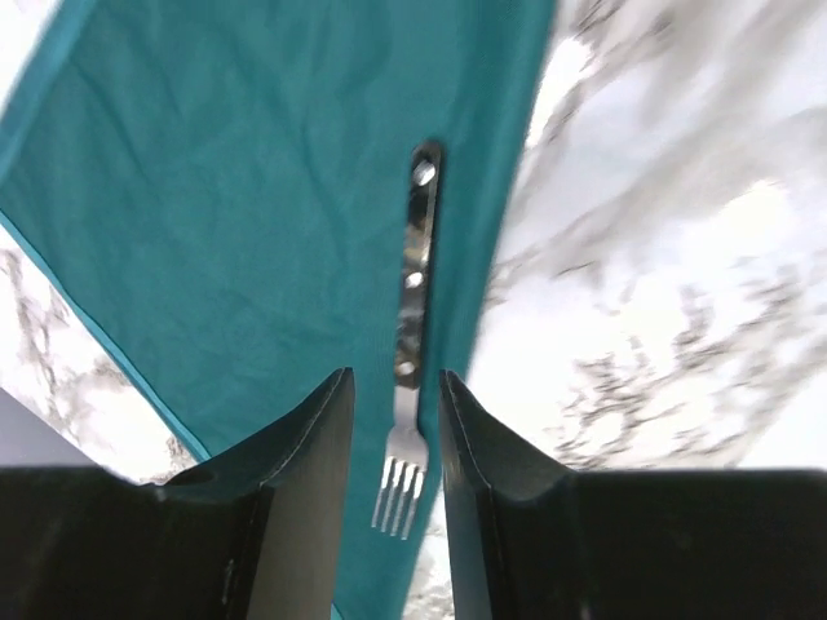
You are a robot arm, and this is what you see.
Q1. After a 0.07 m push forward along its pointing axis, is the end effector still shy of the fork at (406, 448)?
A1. No.

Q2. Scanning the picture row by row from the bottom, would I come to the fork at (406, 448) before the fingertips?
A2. Yes.

